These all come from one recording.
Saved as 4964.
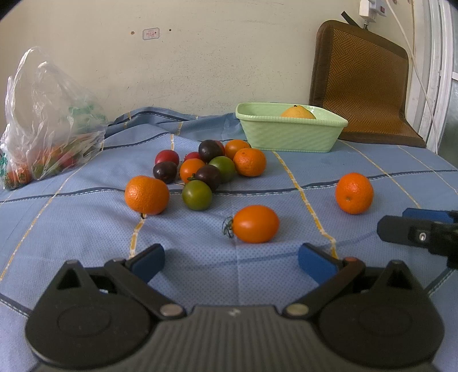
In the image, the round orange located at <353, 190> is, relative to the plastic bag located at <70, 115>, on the right.
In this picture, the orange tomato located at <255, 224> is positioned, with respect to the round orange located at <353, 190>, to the left.
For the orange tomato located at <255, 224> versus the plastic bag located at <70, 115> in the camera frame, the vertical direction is down.
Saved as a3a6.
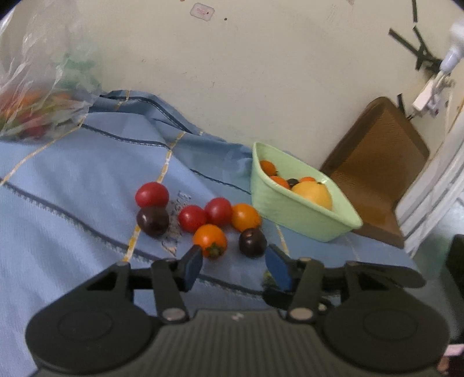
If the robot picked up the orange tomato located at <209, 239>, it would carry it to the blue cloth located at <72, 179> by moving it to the left in the frame.
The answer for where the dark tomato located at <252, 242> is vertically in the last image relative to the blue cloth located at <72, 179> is down.
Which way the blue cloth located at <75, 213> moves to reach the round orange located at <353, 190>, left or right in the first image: right.
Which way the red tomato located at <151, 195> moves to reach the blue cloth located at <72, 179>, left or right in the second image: left.
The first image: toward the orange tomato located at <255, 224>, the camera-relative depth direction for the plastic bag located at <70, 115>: closer
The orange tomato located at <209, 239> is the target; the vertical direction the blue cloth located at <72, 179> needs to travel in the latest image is down.
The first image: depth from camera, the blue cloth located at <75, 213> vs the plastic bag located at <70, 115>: closer
